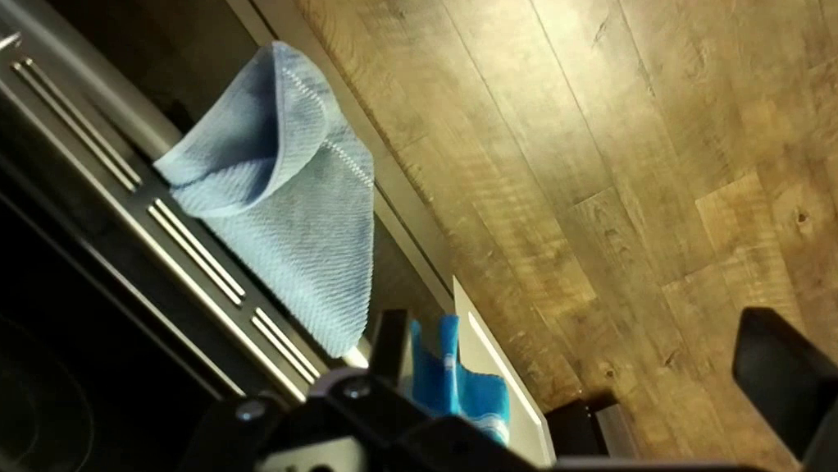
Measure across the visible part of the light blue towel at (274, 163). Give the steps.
Physical size ≈ 20.3 cm
Edge pixels: (214, 103), (371, 259)
Apparent size = √((371 − 214)² + (259 − 103)²) = 221 px
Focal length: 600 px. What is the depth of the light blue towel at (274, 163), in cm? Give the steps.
Distance from the camera = focal length × physical size ÷ apparent size = 600 × 20.3 ÷ 221 = 55.1 cm
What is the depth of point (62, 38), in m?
0.40
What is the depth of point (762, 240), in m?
1.50
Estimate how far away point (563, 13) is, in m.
1.20
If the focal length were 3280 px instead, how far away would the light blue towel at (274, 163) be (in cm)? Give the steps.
Distance from the camera = focal length × physical size ÷ apparent size = 3280 × 20.3 ÷ 221 = 301.3 cm
